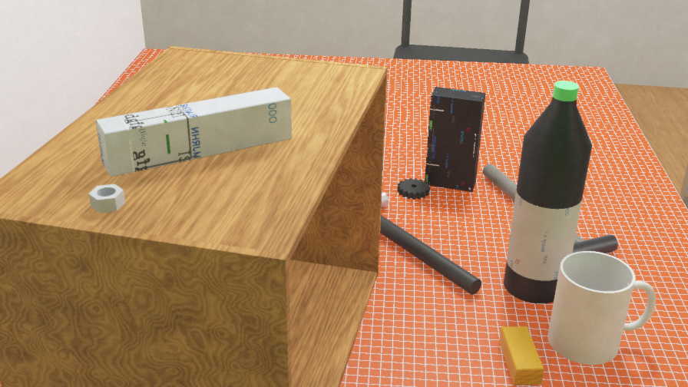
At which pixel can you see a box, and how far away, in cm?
(193, 130), 77.7 cm

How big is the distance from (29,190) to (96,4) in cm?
106.3

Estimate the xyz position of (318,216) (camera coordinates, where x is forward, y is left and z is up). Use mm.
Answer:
(1148, 37, -33)

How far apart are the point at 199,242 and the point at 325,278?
1.678ft

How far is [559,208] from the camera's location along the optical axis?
1.049 m

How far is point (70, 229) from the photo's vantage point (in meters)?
0.677

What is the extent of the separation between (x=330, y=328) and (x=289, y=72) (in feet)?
1.111

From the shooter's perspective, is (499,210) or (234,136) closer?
(234,136)

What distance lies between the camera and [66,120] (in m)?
1.567

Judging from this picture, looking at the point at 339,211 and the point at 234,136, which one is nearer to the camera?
the point at 234,136

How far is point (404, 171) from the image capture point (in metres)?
1.466

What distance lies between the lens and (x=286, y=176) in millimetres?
764

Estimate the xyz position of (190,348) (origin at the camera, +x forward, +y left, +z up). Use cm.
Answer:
(71.1, 13.6, -13.8)

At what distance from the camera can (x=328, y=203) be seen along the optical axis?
1.133m

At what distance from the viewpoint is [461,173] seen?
1.390 metres

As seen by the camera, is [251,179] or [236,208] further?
[251,179]

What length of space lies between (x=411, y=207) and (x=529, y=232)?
307 mm

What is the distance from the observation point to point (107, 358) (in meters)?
0.742

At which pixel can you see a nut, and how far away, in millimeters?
[107,198], 695 millimeters

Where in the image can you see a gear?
(413, 188)
